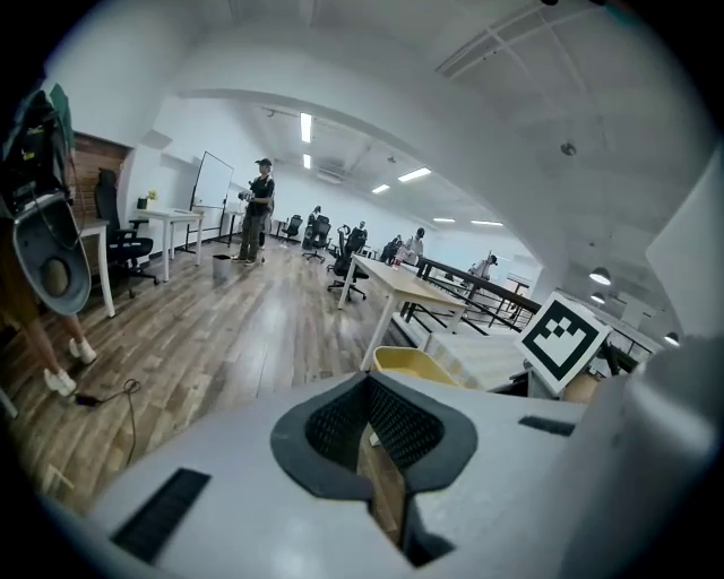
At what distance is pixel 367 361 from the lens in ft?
4.204

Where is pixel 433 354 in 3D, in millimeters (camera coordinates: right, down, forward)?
(239, 237, 538)

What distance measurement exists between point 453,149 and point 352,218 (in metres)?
4.564

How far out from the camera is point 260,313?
1.578 meters

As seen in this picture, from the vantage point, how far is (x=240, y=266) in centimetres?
252.1

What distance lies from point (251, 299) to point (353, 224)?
16.197 ft

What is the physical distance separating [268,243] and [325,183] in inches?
112.70

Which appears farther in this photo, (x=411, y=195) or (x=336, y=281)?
(x=411, y=195)

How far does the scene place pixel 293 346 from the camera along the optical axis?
1333 millimetres

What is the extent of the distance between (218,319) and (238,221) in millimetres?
4755

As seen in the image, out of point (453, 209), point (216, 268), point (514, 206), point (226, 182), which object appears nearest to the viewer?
point (216, 268)

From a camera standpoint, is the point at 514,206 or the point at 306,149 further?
the point at 306,149

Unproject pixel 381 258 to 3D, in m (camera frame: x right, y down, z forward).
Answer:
(0.552, -0.827, 5.186)

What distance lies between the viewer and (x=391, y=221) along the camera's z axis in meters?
6.099

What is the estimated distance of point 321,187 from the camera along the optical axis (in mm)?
5498

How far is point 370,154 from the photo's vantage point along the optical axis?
4220 mm

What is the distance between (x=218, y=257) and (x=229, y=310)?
3.418 feet

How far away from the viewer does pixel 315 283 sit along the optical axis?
2.940 m

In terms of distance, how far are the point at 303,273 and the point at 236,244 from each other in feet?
7.195

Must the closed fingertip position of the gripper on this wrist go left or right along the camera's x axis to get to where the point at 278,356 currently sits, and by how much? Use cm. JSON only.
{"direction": "left", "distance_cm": 65.1}

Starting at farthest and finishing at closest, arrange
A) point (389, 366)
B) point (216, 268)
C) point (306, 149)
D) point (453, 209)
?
point (453, 209)
point (306, 149)
point (216, 268)
point (389, 366)

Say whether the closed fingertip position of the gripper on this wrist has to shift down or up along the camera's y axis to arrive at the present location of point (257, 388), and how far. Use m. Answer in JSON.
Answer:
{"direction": "down", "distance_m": 0.578}

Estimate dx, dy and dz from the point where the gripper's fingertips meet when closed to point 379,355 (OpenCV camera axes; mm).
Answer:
(18, 64, 162)

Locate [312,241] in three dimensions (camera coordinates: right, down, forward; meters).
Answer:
(-1.383, -1.193, 4.469)

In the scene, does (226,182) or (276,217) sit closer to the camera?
(226,182)

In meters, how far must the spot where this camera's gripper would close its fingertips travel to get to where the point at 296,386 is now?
1.158

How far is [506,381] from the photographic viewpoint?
38.3 cm
